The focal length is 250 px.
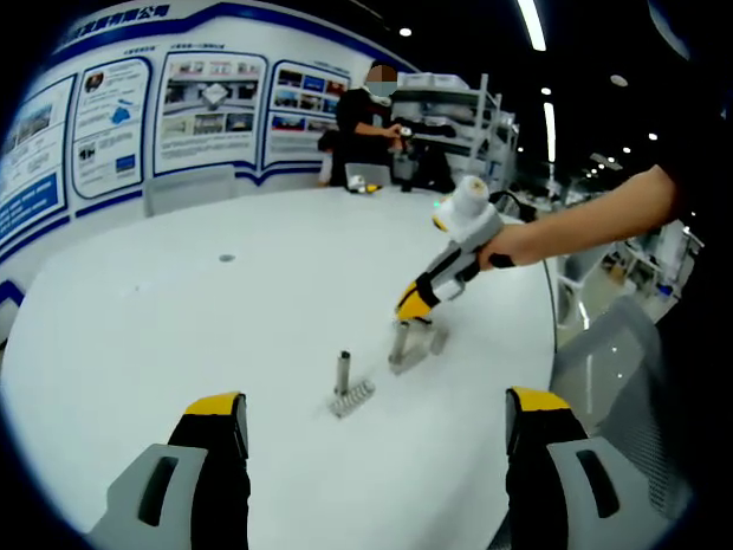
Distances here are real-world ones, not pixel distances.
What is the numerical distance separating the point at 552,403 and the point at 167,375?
0.34 metres

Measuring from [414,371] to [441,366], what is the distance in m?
0.04

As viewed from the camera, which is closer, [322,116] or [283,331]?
[283,331]

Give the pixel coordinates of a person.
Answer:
(371, 114)

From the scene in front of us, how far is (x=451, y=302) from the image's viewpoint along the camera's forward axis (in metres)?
0.43

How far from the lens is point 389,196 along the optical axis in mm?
1308

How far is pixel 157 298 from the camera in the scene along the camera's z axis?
1.041 ft

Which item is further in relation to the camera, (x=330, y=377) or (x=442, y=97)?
(x=442, y=97)

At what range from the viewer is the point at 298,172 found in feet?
7.71

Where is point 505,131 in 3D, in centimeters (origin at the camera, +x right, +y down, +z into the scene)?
(183.8, -192.1, 257.0)

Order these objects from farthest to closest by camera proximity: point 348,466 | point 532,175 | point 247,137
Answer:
point 532,175 > point 247,137 > point 348,466

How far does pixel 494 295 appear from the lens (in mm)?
475

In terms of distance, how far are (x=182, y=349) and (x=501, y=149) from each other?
3.68 meters

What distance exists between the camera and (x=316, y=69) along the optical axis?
72.77 inches

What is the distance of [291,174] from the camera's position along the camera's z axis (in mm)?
2303

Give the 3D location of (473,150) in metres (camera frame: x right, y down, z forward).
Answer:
(0.941, -1.105, 1.882)

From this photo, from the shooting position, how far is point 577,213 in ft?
0.69

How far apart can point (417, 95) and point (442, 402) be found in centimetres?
298.2
